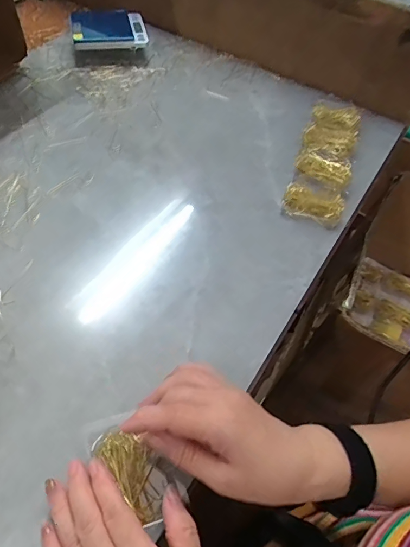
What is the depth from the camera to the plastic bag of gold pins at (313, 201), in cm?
50.6
